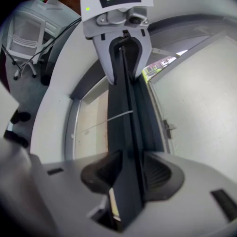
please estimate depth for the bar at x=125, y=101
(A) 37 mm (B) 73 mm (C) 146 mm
C
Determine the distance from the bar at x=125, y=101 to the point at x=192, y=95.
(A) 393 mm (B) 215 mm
A
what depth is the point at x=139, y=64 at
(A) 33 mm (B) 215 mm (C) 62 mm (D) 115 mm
D
